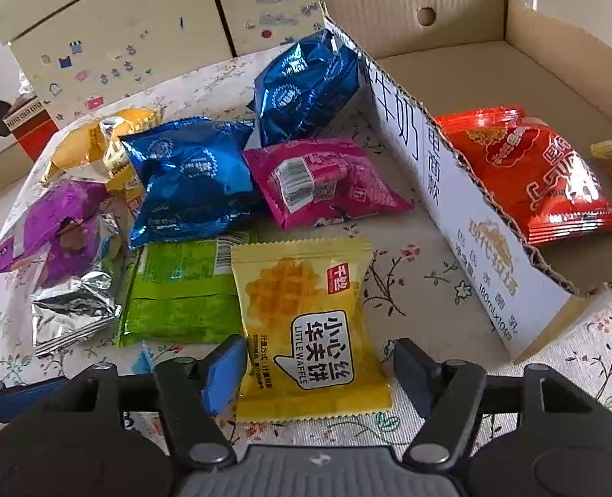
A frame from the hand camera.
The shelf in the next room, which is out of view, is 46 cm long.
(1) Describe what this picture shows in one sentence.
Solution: A black gripper is positioned around a yellow snack packet on a floral-patterned surface, with other colourful wrapped snacks and an open cardboard box nearby.
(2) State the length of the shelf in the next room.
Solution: The shelf in the next room is 46 cm long.
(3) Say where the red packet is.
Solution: In the open cardboard box
(4) How far is the table @ <423, 312> from the point @ <141, 15>? (in inches) Answer in JSON.
Solution: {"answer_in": 16.2}
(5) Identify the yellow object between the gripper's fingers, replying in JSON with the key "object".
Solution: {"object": "waffle packet"}
